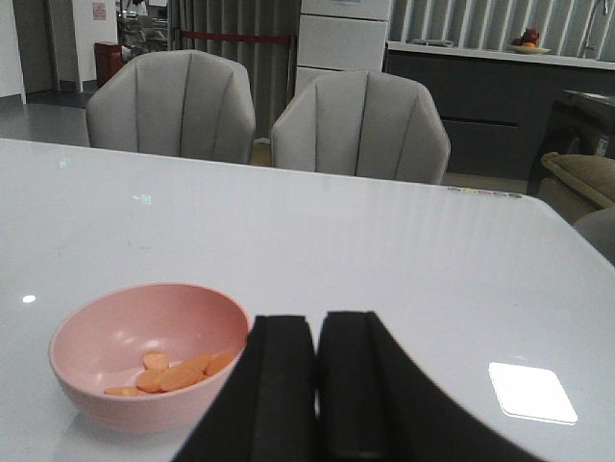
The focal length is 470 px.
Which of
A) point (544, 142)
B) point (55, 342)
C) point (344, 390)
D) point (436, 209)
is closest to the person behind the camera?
point (344, 390)

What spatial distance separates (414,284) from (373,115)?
869mm

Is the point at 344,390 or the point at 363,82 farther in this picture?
the point at 363,82

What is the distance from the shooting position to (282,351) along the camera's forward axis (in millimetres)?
99

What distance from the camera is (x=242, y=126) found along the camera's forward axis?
1.30 metres

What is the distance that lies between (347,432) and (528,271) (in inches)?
23.48

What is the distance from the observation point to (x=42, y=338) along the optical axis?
413mm

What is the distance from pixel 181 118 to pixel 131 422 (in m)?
1.24

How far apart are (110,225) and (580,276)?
614 millimetres

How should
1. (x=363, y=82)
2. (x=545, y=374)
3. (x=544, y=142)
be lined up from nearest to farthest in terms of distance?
(x=545, y=374)
(x=363, y=82)
(x=544, y=142)

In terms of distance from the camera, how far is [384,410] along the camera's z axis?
0.280 ft

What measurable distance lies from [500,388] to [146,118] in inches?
49.68

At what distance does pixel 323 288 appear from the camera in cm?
52.7

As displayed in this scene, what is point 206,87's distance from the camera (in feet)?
4.55

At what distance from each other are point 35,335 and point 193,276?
163mm

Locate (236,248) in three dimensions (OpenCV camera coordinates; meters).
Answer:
(-0.086, 0.037, 0.600)

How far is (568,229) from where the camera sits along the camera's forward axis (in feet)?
2.48

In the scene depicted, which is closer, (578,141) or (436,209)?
(436,209)

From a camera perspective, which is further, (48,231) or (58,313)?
(48,231)

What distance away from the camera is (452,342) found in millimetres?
455

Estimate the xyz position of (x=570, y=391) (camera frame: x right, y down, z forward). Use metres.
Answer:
(0.225, 0.145, 0.404)

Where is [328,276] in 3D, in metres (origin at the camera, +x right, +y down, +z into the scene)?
(0.027, 0.066, 0.553)

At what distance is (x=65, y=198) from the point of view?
709mm
